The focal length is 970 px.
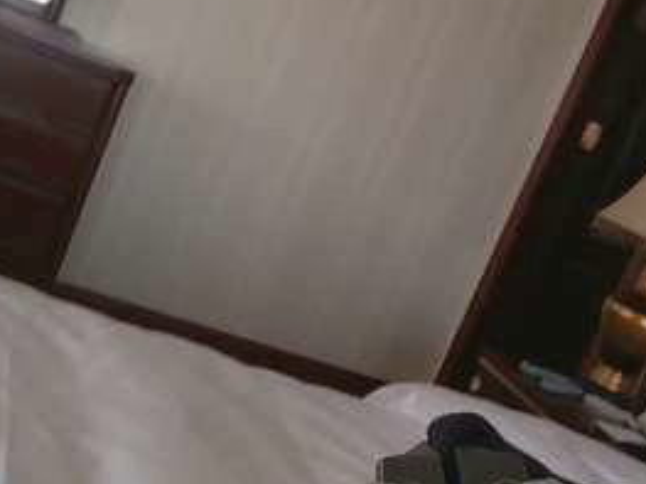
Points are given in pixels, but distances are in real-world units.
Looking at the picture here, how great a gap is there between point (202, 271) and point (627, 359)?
161.9 cm

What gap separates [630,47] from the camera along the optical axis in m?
3.583

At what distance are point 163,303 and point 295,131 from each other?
30.74 inches

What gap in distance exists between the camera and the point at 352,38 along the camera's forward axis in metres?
3.470

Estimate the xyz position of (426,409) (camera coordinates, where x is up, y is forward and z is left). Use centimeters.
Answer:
(-28.4, 163.3, -17.7)

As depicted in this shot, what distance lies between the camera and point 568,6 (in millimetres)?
3661

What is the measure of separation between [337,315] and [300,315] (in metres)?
0.146

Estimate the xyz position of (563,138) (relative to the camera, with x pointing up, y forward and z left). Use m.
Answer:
(0.391, 3.627, -0.917)

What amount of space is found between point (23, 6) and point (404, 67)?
4.322ft

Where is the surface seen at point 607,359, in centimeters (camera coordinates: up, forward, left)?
(-31.8, 255.4, -76.8)

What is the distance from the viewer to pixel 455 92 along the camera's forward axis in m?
3.627

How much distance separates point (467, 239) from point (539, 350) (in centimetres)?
52.0

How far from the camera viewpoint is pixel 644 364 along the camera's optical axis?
8.263 ft

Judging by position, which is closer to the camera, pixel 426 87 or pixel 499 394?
pixel 499 394

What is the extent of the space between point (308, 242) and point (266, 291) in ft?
0.786

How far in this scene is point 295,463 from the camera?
119.5 cm

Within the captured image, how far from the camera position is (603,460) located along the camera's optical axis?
150.5 centimetres

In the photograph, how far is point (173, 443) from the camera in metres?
1.072

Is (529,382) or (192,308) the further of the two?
(192,308)

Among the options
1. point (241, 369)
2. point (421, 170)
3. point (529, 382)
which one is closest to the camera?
point (241, 369)

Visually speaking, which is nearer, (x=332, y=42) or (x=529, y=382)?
(x=529, y=382)

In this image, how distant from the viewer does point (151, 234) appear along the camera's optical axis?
11.330 feet

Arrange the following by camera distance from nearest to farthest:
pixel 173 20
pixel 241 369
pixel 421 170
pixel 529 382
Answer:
pixel 241 369
pixel 529 382
pixel 173 20
pixel 421 170
